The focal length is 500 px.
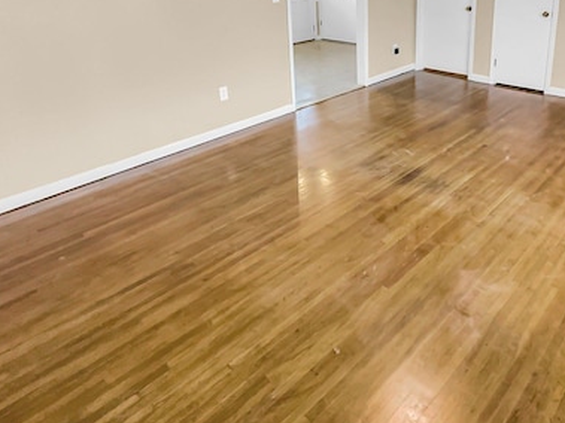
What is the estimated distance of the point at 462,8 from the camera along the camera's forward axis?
6219 millimetres

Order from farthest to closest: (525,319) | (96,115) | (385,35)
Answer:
(385,35) → (96,115) → (525,319)

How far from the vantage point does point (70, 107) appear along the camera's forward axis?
3.90 m

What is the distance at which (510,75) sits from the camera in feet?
19.4

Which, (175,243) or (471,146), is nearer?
(175,243)

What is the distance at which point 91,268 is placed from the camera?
2994 millimetres

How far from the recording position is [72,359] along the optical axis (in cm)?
231

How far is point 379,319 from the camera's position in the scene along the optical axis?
235 cm

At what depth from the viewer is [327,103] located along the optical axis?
5831 mm

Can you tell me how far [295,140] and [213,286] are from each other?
2335mm

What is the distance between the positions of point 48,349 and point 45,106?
2.09m

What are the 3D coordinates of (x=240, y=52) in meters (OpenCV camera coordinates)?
(-0.40, -1.56, 4.85)

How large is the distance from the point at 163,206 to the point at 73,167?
924 mm

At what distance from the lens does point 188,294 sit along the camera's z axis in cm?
268

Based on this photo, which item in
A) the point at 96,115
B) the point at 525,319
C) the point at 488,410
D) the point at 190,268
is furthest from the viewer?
the point at 96,115

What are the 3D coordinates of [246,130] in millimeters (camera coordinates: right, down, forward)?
(-357, -842, 5112)

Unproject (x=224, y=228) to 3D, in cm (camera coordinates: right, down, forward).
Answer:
(-37, 11, 329)

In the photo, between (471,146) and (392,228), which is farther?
(471,146)

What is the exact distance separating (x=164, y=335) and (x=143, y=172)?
2.23 m

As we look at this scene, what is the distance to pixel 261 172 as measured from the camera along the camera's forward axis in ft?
13.5

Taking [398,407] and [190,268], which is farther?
[190,268]

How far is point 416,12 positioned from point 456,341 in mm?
5753

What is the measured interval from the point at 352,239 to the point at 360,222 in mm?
213
